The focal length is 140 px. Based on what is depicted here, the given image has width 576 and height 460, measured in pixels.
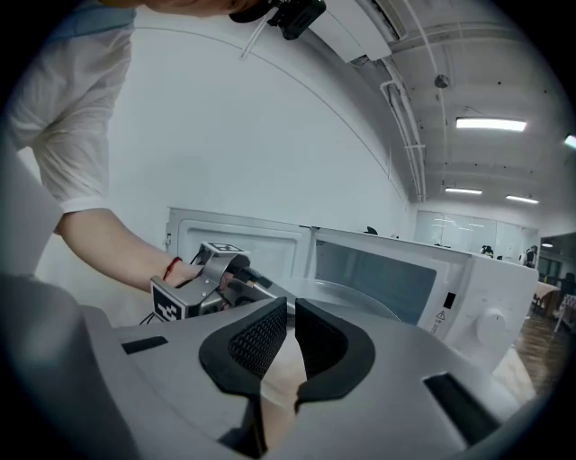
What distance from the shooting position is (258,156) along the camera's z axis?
27.29 inches

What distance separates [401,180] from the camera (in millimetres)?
2642

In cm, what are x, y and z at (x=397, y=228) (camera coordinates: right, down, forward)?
(268.3, -10.8, 283.5)

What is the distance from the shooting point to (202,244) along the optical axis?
0.21 metres

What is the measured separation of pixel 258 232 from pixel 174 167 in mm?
548

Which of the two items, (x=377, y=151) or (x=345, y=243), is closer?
(x=345, y=243)

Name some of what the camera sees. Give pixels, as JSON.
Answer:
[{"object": "plate", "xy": [352, 296]}]

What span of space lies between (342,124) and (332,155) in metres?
0.45

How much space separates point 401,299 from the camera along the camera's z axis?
1.124 feet

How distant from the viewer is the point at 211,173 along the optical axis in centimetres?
57.0

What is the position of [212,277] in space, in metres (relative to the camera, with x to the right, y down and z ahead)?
(-0.090, 0.053, 0.146)

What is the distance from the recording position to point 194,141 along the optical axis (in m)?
0.49

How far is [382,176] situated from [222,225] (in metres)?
2.40

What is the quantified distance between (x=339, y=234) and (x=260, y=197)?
56.1 cm

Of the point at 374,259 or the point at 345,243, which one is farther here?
the point at 374,259

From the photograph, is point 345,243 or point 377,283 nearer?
point 345,243

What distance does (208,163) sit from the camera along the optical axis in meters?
0.55

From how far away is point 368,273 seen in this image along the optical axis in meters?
0.47
